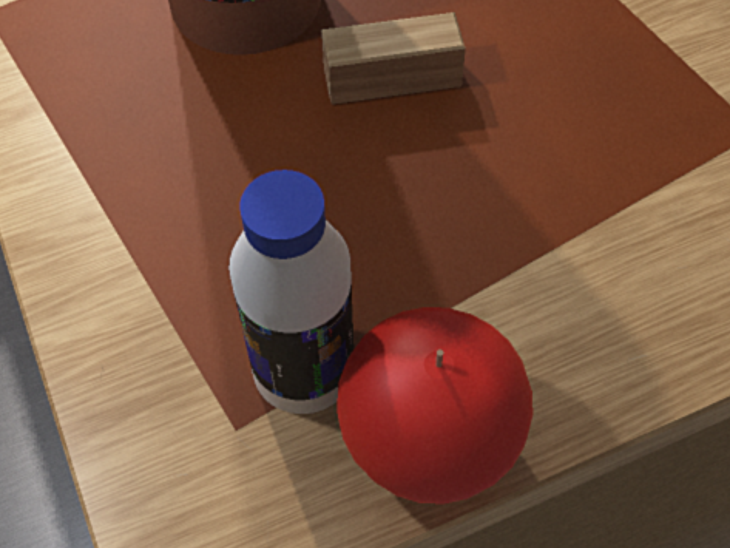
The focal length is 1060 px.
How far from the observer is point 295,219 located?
1.220 feet

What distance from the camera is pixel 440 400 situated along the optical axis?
40.2 centimetres

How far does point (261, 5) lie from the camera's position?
1.832 ft

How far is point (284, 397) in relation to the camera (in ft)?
1.522

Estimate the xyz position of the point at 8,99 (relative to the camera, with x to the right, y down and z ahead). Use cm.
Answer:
(-19.5, -9.5, 57.3)

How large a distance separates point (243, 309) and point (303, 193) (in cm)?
6.1

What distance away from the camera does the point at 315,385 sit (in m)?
0.454

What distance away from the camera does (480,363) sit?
410mm

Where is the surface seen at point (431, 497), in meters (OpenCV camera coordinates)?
(0.026, 0.088, 0.420)

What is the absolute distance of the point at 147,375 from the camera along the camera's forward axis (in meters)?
0.488

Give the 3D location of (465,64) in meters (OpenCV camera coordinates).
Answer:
(0.056, -0.116, 0.583)

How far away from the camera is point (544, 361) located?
0.490m

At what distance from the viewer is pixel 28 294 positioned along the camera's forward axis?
51.1cm
